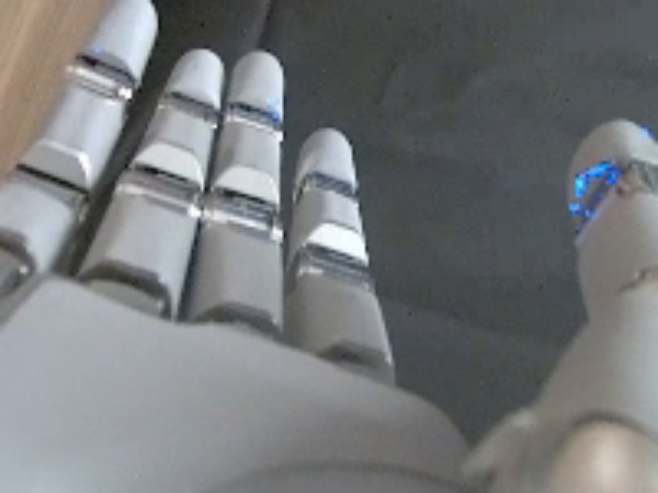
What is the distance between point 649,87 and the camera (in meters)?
0.53

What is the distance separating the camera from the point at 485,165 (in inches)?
20.31

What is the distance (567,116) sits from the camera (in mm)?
520

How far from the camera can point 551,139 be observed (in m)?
0.52

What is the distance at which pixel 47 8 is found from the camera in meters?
0.32

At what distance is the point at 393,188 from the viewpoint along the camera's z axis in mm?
512

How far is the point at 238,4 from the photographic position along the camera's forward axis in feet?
1.64

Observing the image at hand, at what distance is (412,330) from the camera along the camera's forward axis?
1.708 feet
